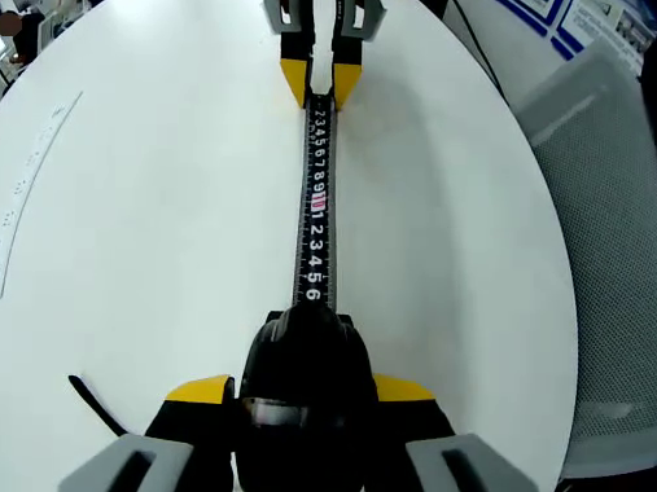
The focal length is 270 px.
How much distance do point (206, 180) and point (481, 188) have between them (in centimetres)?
22.0

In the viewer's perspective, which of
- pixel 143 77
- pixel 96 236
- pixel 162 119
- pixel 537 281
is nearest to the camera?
pixel 96 236

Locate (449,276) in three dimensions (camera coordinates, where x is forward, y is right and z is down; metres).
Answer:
(0.173, 0.082, 0.020)

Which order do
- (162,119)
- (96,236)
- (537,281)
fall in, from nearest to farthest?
(96,236)
(537,281)
(162,119)

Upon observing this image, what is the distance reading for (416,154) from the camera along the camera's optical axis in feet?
0.684

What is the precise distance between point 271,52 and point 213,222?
0.222 metres

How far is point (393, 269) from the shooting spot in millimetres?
170

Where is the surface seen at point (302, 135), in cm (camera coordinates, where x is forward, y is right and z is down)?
(20.3, -2.0, -8.7)

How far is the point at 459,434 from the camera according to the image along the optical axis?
0.441 ft

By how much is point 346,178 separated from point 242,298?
0.108 meters

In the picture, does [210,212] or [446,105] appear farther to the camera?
[446,105]

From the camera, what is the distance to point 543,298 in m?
0.176

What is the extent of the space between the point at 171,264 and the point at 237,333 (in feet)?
0.207

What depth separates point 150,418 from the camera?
0.387 ft

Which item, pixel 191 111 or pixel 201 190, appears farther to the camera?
pixel 191 111

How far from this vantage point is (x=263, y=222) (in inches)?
6.80

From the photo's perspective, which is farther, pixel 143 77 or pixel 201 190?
pixel 143 77

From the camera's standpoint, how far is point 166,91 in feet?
0.712

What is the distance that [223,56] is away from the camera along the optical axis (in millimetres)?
245

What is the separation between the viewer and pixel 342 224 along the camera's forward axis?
7.00 inches

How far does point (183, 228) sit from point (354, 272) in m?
0.116

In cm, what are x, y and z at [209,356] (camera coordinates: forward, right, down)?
(13.9, -6.9, 6.4)

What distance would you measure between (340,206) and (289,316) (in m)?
0.099
